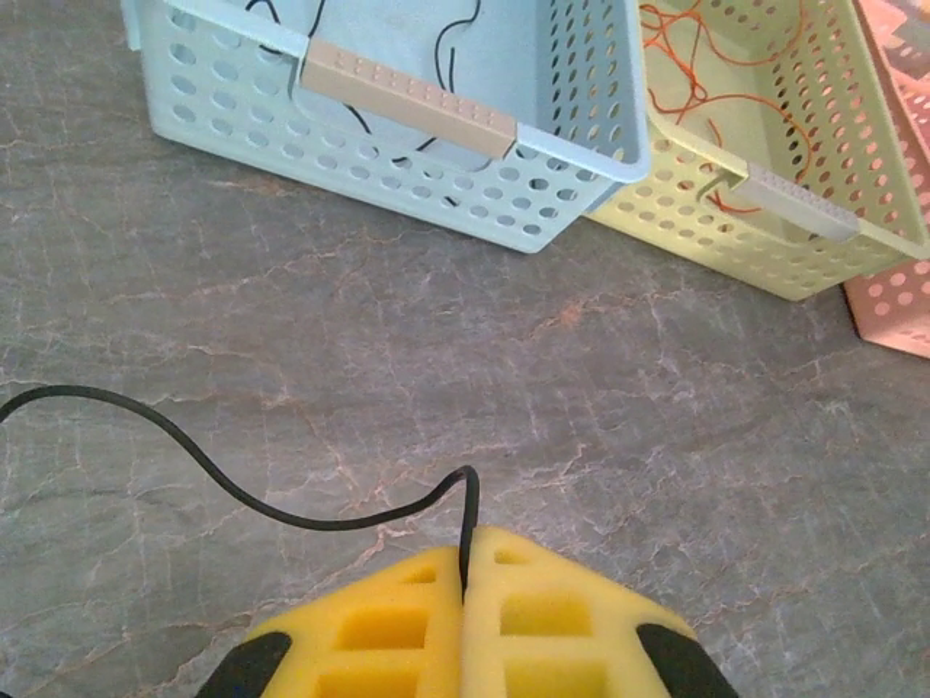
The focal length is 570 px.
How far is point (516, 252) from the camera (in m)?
0.307
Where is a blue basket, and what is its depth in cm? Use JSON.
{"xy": [550, 71], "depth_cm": 35.4}
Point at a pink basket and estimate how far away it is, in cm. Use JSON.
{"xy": [890, 301], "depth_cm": 39.1}
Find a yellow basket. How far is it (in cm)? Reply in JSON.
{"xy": [829, 229], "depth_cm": 30.3}
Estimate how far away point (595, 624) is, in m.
0.062
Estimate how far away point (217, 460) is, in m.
0.209
